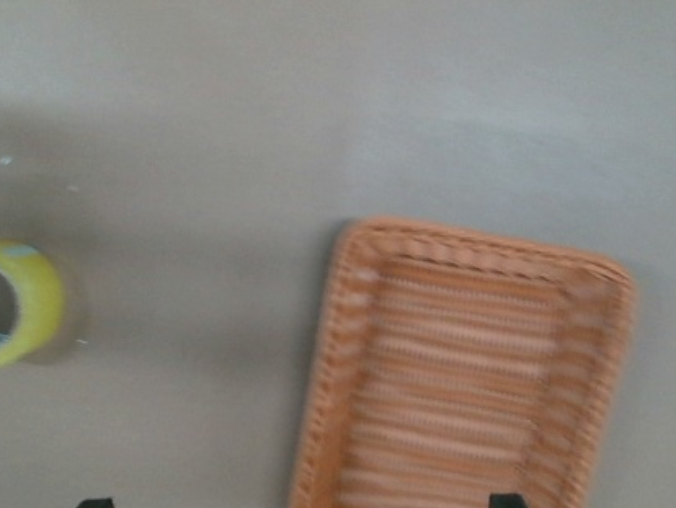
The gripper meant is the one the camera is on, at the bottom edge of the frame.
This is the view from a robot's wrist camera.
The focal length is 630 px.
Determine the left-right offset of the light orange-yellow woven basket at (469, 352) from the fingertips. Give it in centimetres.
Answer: Right by 12.8 centimetres.
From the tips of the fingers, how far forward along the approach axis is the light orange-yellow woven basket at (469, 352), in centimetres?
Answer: Approximately 40.9 centimetres.
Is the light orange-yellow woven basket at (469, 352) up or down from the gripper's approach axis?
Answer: Down.
